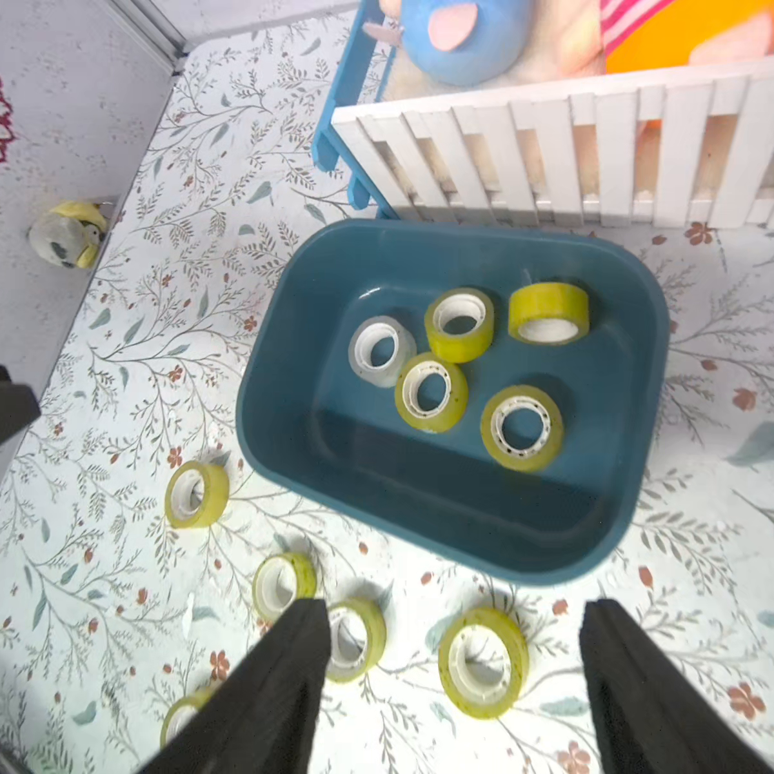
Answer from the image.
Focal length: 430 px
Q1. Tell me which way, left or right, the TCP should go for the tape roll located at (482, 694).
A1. right

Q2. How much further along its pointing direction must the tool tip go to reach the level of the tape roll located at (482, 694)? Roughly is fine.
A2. 3 inches

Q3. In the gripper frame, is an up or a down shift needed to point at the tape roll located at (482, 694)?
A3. down

